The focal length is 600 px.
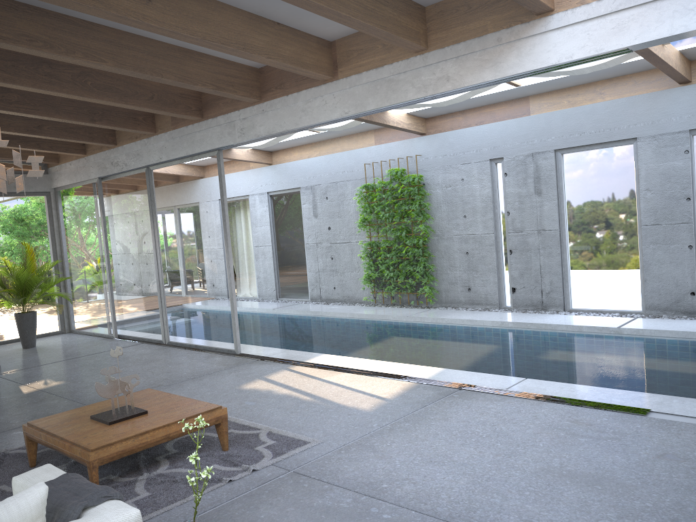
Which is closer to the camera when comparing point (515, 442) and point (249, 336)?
point (515, 442)

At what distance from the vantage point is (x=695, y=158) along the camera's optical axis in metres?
7.94

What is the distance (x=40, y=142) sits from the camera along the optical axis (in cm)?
961

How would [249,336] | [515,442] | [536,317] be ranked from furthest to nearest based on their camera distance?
[249,336] → [536,317] → [515,442]

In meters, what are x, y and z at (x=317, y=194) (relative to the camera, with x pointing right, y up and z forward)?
(-0.65, 1.39, 12.61)

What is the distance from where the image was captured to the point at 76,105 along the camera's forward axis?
7785 millimetres

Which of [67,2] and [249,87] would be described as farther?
[249,87]

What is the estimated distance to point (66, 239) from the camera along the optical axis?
36.7ft

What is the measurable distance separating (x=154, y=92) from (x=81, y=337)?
17.6ft

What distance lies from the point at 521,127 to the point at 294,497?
7434mm

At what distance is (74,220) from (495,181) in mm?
7443

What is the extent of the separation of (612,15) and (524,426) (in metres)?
3.10

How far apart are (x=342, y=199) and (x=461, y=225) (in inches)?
110

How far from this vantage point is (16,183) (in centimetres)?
379

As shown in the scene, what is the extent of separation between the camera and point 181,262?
28.9 feet

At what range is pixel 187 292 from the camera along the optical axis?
878 centimetres

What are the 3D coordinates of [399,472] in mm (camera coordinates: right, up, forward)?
(332, -1366, 3902)

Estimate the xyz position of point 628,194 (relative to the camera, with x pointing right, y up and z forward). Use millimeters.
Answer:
(3974, 949, 8542)

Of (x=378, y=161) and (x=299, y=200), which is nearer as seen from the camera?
(x=378, y=161)

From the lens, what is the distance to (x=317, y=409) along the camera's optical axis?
5.38m

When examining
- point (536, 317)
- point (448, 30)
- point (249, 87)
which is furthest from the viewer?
point (536, 317)

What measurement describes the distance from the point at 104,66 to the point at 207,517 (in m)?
4.23

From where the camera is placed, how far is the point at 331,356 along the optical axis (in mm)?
7520
